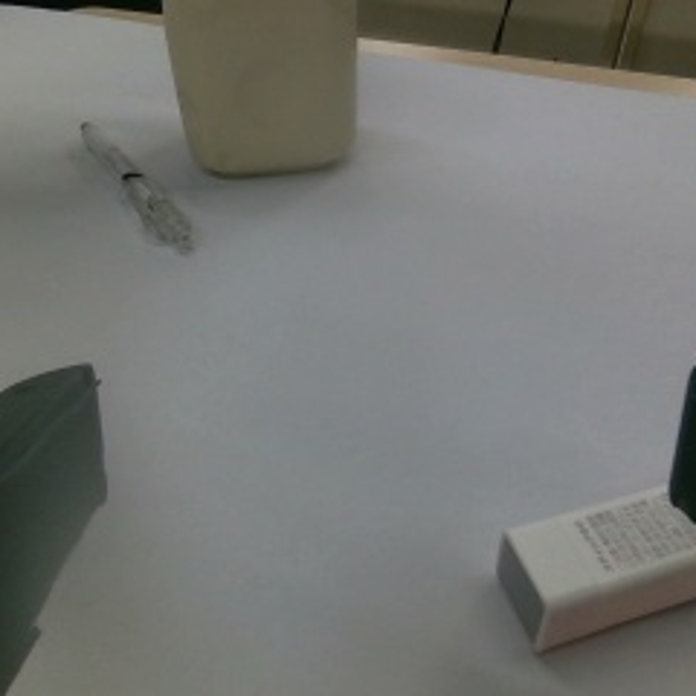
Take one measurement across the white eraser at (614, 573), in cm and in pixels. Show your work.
True size ≈ 2.4 cm
Endpoints: (591, 507), (630, 620)
Apparent size = √((630 - 591)² + (620 - 507)²) = 120 px
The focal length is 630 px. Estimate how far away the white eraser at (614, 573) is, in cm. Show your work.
Distance = focal length · true size / apparent size = 630 · 2.4 / 120 = 12.6 cm
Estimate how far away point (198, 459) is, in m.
0.175
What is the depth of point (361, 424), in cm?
18.3
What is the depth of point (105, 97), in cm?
39.5
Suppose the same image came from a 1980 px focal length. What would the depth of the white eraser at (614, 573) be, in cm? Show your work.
Distance = focal length · true size / apparent size = 1980 · 2.4 / 120 = 39.6 cm
